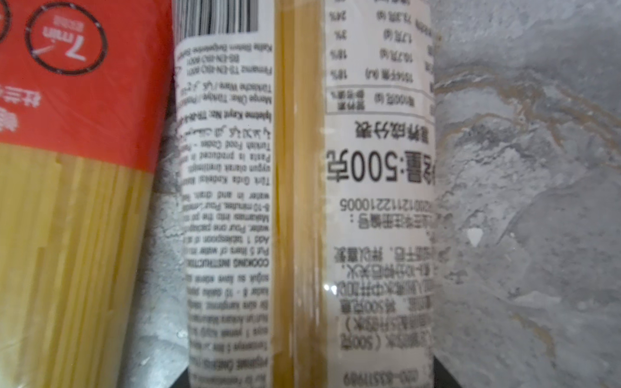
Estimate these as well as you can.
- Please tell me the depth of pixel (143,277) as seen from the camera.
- The camera sees pixel (143,277) at a depth of 103 mm.
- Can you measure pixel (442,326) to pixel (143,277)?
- A straight line from pixel (442,326) to pixel (143,277) would be 106 mm long.
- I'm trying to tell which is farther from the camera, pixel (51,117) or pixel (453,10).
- Depth comparison of pixel (51,117) and pixel (453,10): the farther is pixel (453,10).
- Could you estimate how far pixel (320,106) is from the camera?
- The depth of pixel (320,106) is 69 mm.
